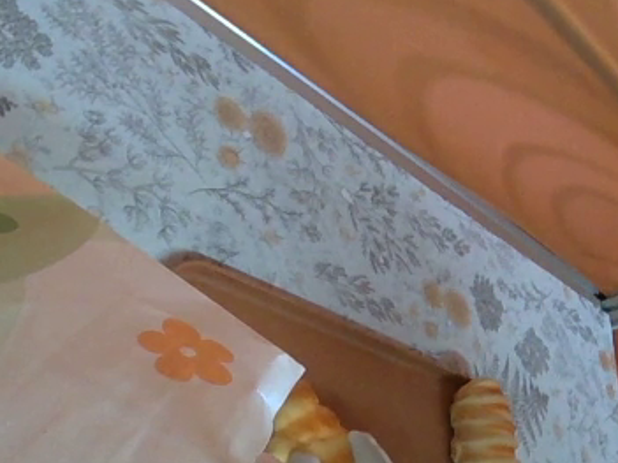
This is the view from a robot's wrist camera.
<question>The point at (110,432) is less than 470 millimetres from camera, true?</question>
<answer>Yep.</answer>
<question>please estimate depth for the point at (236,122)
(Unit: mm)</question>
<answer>About 539 millimetres.</answer>
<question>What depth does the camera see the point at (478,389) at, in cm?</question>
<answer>About 59.6 centimetres.</answer>
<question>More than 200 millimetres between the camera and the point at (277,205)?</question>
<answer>Yep.</answer>
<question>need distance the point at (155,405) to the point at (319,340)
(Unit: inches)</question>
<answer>About 11.1 inches.</answer>
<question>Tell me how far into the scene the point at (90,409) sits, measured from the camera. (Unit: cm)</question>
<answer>About 23.6 centimetres.</answer>
